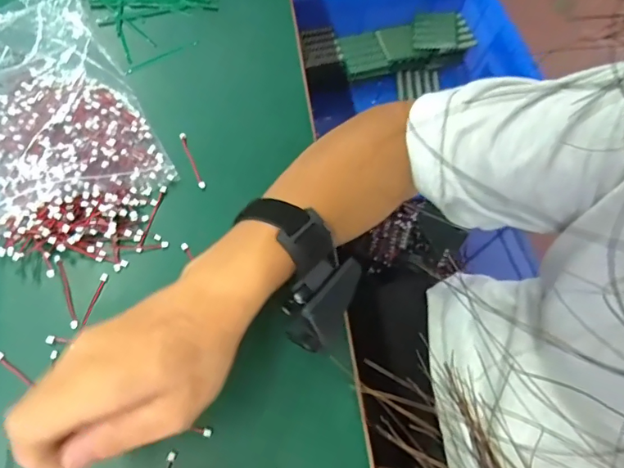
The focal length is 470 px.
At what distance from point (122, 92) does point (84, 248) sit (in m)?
0.152

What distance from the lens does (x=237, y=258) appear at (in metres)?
0.275

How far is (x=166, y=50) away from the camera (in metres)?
0.433

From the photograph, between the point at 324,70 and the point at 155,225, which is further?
the point at 324,70

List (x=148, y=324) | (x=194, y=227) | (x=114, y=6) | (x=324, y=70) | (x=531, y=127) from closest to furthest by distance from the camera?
(x=148, y=324) → (x=531, y=127) → (x=194, y=227) → (x=114, y=6) → (x=324, y=70)

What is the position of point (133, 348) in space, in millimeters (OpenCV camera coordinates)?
(-86, 56, 225)

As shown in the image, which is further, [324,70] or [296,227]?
[324,70]

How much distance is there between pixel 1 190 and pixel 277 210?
219 millimetres

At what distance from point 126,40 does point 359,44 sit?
54.7 cm

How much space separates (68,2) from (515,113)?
41.0 cm

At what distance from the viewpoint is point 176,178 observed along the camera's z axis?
378 millimetres

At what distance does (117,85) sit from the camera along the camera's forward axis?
40.7 centimetres

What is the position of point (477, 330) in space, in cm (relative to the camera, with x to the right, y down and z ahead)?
(16.8, 9.8, 49.8)

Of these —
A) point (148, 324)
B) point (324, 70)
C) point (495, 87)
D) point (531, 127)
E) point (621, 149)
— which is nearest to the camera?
point (148, 324)

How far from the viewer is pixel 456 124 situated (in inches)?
13.26

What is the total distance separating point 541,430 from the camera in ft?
1.373

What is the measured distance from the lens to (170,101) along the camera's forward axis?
42.9 centimetres

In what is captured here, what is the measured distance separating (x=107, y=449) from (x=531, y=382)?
0.358 m

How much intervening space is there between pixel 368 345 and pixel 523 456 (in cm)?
16.4

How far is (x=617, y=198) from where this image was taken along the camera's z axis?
0.273m

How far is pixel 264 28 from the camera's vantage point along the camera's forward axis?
1.527 feet

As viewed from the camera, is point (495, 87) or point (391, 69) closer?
point (495, 87)

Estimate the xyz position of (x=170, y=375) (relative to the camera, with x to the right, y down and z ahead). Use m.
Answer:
(-0.069, 0.069, 0.228)
